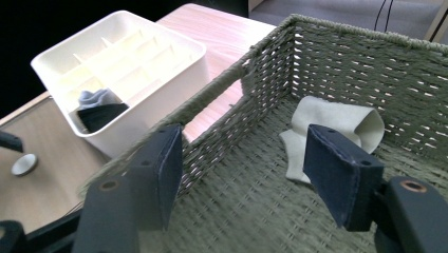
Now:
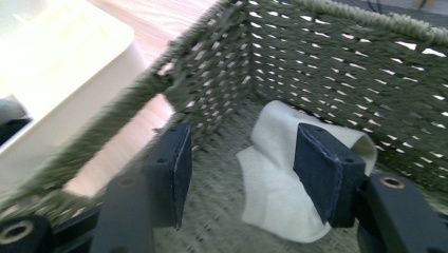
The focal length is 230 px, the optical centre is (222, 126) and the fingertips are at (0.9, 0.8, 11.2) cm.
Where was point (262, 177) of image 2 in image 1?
[300, 147]
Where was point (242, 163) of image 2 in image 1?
[285, 139]
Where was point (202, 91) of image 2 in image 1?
[260, 83]
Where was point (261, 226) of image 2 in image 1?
[302, 179]
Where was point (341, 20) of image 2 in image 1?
[357, 36]
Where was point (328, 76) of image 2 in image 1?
[348, 75]
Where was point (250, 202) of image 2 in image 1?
[292, 164]
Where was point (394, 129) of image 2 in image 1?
[396, 111]
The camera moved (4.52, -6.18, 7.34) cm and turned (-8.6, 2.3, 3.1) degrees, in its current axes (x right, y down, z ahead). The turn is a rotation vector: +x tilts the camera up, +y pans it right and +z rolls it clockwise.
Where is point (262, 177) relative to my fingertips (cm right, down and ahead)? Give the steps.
In image 1: (300, 147)
Lens distortion: small
With the camera's turn undone = (300, 147) rotated by (8.6, -2.3, -3.1) degrees = (290, 108)
Parallax in y = 108 - 177 = -69 px
Pixels from centre = 108 - 126 = -18 px
Depth = (focal length * move down - pixels from centre * move ahead) / parallax = (230 * (-6.18) - (-18) * 7.34) / (-69) = (-1421.4 - (-132.12)) / (-69) = -1289.28 / (-69) = 18.7 cm
Right of the camera = (x - centre x) * depth / focal length = (262 - 222) * 18.7 / 230 = 3.3 cm
Down from the camera = (y - centre y) * depth / focal length = (177 - 126) * 18.7 / 230 = 4.1 cm
Offset = (right, down, depth) - fingertips = (3.3, 4.1, 18.7) - (0.9, 0.8, 11.2) = (2.4, 3.3, 7.5) cm
Between the fingers? no
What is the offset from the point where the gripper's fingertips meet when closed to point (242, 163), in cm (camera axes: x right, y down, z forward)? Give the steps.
In image 1: (285, 139)
Lens distortion: small
With the camera's turn undone = (285, 139) rotated by (8.6, -2.3, -3.1) degrees = (275, 101)
Parallax in y = 101 - 163 = -62 px
Pixels from centre = 101 - 126 = -25 px
Depth = (focal length * move down - pixels from centre * move ahead) / parallax = (230 * (-6.18) - (-25) * 7.34) / (-62) = (-1421.4 - (-183.5)) / (-62) = -1237.9 / (-62) = 20.0 cm
Right of the camera = (x - centre x) * depth / focal length = (242 - 222) * 20.0 / 230 = 1.7 cm
Down from the camera = (y - centre y) * depth / focal length = (163 - 126) * 20.0 / 230 = 3.2 cm
Offset = (right, down, depth) - fingertips = (1.7, 3.2, 20.0) - (0.9, 0.8, 11.2) = (0.8, 2.4, 8.8) cm
Between the fingers? no
